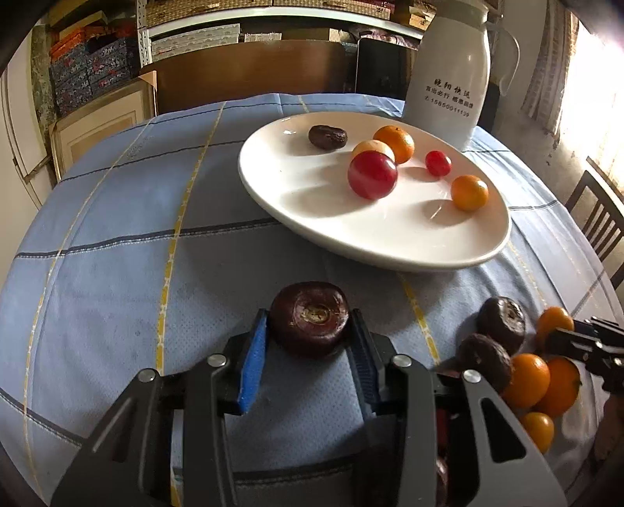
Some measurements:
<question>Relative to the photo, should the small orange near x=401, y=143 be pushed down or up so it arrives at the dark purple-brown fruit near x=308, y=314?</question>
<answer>down</answer>
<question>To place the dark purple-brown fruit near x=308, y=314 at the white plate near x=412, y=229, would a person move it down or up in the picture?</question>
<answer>up</answer>
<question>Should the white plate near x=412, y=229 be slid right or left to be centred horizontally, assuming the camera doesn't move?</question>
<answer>left</answer>
